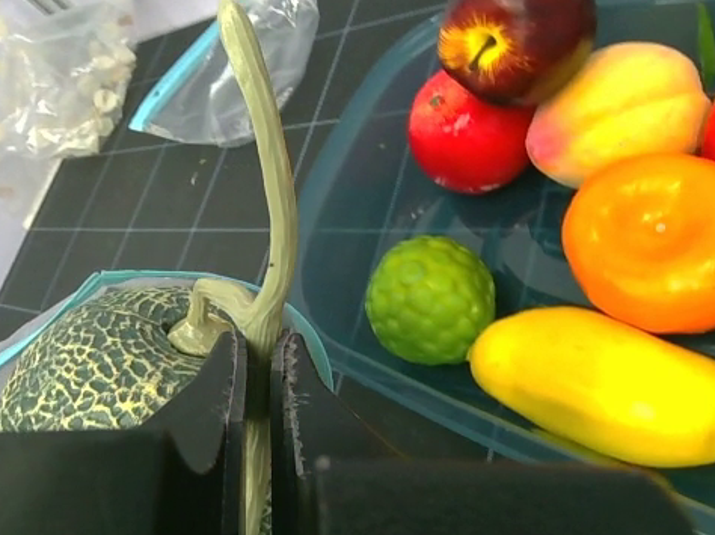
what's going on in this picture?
a dark gripper is holding the stem of a netted green melon, next to a clear bluish container of colourful fruit and some plastic bags on a dark gridded surface.
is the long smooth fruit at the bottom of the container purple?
no, it's yellow
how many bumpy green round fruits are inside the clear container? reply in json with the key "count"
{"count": 1}
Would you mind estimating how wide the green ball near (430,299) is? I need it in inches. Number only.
2.6
